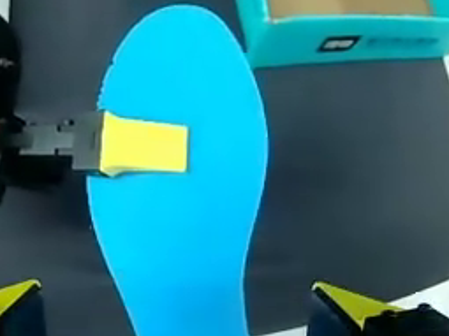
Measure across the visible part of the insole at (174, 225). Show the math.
Physical size ≈ 7.6 cm
Edges: (92, 221), (252, 229)
Size in the image = √((252 - 92)² + (229 - 221)²) = 160 px
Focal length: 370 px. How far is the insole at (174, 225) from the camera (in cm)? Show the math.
Distance = focal length × physical size / size in the image = 370 × 7.6 / 160 = 17.6 cm
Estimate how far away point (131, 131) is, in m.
0.162
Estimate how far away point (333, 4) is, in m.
0.570
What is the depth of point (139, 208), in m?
0.173
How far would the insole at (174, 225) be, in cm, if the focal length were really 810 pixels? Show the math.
Distance = focal length × physical size / size in the image = 810 × 7.6 / 160 = 38.5 cm
